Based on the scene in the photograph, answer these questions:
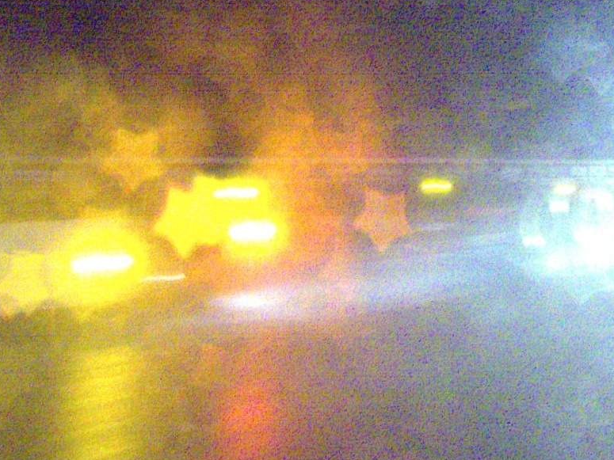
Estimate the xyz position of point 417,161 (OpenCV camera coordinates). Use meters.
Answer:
(1.23, -0.75, 8.74)

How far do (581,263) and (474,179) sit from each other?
1890 millimetres

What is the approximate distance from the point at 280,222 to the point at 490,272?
3.03 metres

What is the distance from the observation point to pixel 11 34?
5.55 meters

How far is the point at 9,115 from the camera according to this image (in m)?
5.63

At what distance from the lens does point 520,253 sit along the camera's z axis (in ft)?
36.1

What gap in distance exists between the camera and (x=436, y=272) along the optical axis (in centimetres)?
949

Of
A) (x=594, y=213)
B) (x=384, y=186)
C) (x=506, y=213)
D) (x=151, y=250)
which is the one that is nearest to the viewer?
(x=151, y=250)

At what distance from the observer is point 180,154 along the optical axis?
6.65m

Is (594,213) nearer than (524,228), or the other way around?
(524,228)

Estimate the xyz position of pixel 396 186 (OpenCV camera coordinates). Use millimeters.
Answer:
(949, -454, 8344)

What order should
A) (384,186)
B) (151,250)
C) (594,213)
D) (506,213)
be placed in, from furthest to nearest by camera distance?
1. (594,213)
2. (506,213)
3. (384,186)
4. (151,250)

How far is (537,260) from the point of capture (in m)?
10.5

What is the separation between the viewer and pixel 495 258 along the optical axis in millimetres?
10542

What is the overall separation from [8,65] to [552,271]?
22.0 feet

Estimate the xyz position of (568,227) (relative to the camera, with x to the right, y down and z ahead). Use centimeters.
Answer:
(360, -6, 1102)

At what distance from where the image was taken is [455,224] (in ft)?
30.9

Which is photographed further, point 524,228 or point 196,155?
point 524,228

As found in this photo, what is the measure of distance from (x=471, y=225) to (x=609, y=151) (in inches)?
144

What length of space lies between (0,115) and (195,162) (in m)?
1.73

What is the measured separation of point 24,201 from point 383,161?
12.1 feet

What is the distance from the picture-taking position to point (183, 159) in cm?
669
